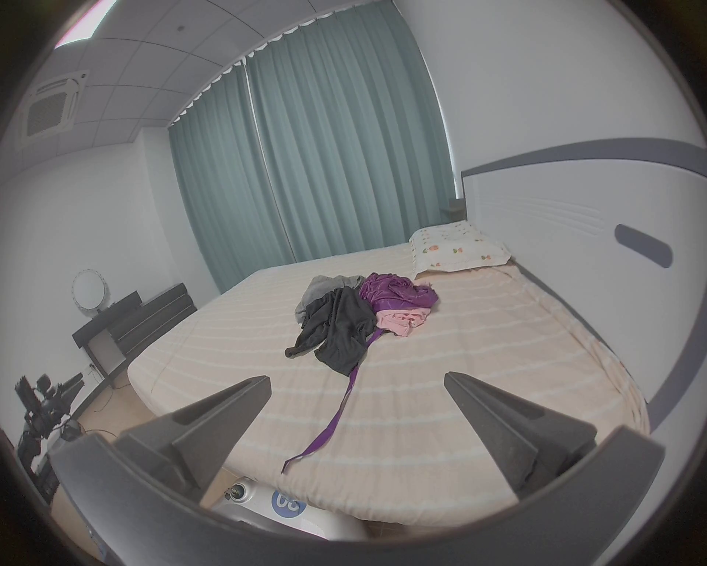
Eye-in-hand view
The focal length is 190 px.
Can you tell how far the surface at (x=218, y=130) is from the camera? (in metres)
1.56 metres.
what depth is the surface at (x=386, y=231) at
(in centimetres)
175 centimetres.
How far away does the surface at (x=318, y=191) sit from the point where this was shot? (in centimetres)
171 centimetres.
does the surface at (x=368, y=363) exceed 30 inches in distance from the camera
Nope.
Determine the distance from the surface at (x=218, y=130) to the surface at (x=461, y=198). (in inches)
106 inches.
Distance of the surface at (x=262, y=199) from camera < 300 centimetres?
Yep.
